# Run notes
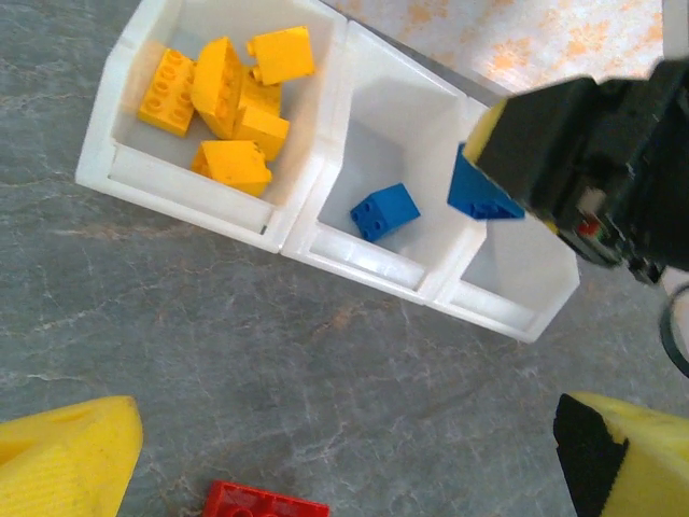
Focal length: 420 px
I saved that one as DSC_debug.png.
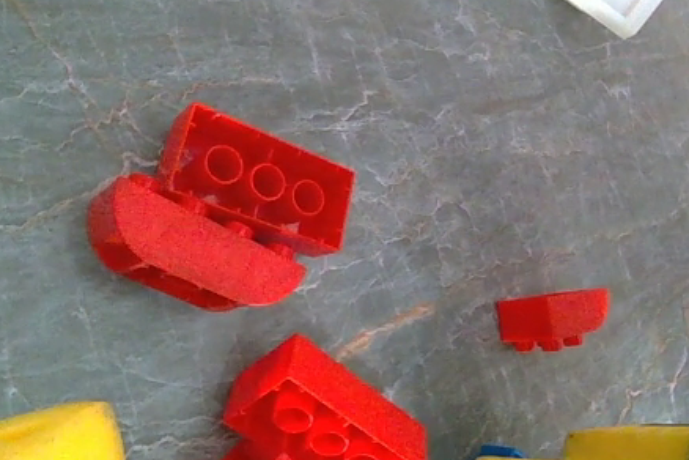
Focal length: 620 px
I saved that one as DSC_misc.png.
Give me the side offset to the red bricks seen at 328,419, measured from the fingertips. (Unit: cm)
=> The TCP must translate sideways to align with the red bricks seen at 328,419, by 3.0 centimetres left.
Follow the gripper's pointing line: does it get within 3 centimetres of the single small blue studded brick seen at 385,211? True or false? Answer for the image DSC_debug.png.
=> False.
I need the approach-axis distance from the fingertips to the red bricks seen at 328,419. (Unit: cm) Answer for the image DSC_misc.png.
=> Moving straight along its axis, the tool tip reaches the level of the red bricks seen at 328,419 after 8.1 centimetres.
